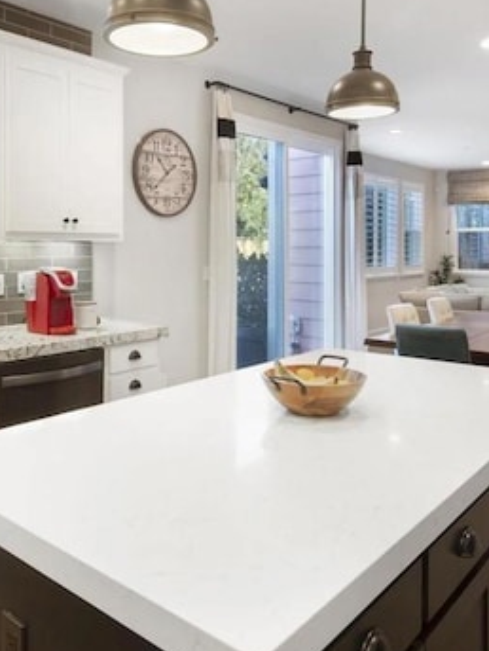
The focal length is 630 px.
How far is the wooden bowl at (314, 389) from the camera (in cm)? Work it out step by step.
Edge pixels: (269, 391), (366, 377)
Real size ~ 24.3 cm
Size in the image = sqrt((366 - 269)**2 + (391 - 377)**2) = 98 px
Distance from the camera = focal length * real size / size in the image = 630 * 24.3 / 98 = 156.2 cm
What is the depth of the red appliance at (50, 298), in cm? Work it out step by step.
Edge pixels: (50, 269), (50, 335)
Real size ~ 32.2 cm
Size in the image = 335 - 269 = 66 px
Distance from the camera = focal length * real size / size in the image = 630 * 32.2 / 66 = 307.4 cm
